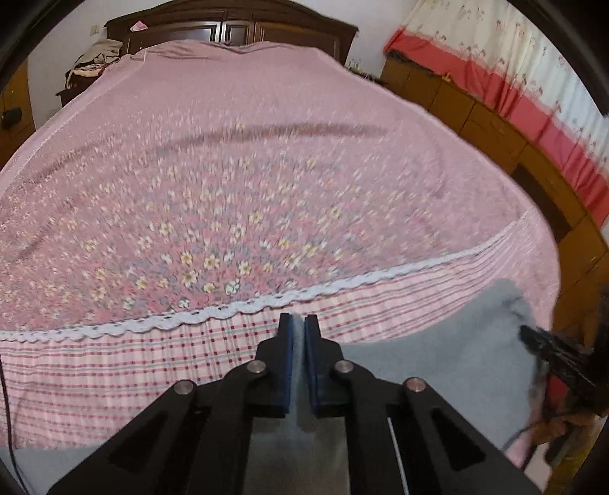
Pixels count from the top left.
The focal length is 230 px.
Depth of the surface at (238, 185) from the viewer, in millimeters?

It's about 181mm away.

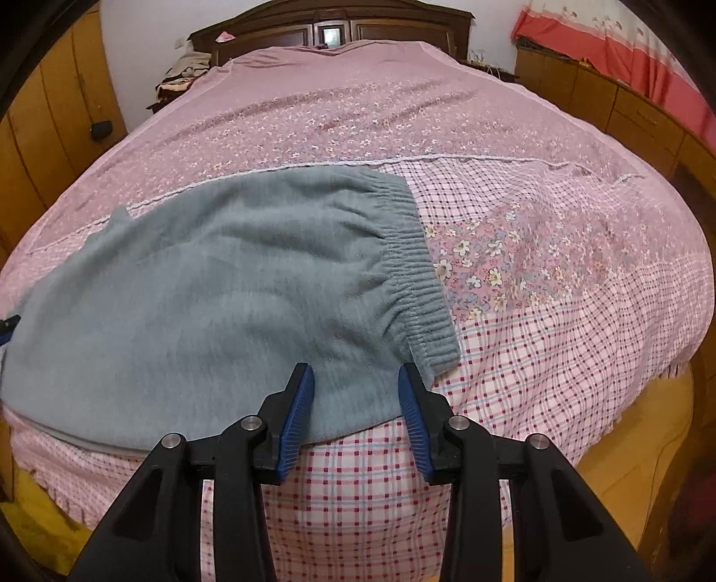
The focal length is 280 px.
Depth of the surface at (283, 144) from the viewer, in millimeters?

It's about 254mm away.

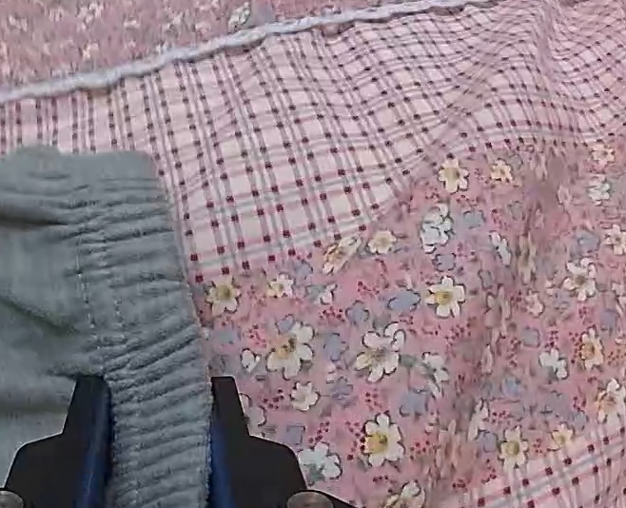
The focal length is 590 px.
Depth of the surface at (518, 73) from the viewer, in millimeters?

It's about 175mm away.

